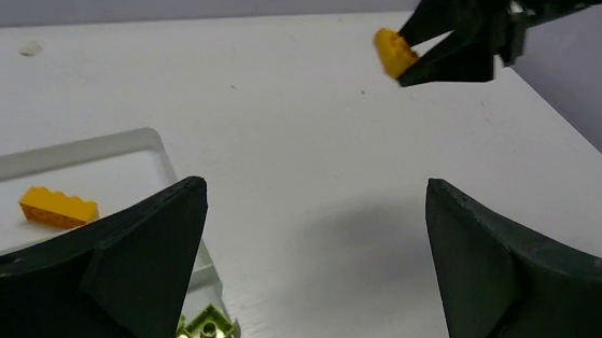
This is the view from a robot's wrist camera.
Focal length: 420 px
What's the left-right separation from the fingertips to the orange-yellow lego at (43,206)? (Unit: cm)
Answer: Left 26.1 centimeters.
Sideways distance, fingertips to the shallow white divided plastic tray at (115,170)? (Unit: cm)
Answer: Left 23.3 centimeters.
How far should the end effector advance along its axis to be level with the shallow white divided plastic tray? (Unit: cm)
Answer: 18.6 centimeters.
